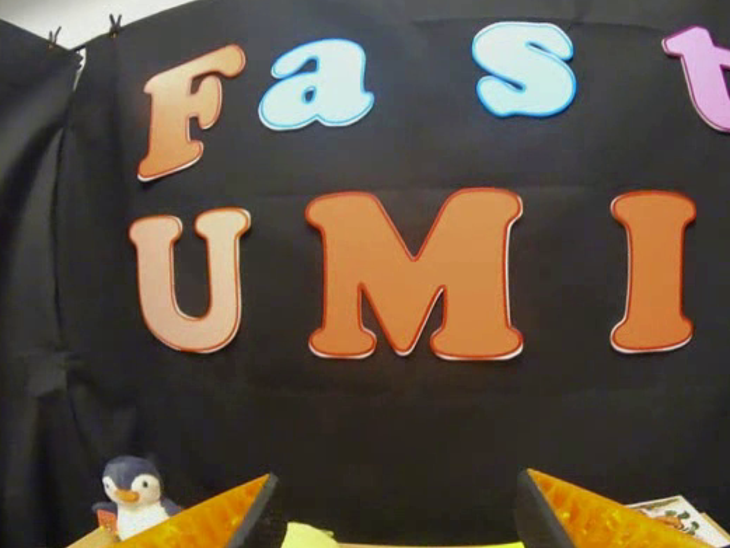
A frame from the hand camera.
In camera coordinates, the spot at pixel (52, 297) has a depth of nine hundred forty-eight millimetres.
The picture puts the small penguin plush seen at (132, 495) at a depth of five hundred fifty-seven millimetres.
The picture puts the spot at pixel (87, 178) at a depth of nine hundred sixty-seven millimetres.
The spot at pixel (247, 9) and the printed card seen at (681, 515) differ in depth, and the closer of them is the printed card seen at (681, 515).
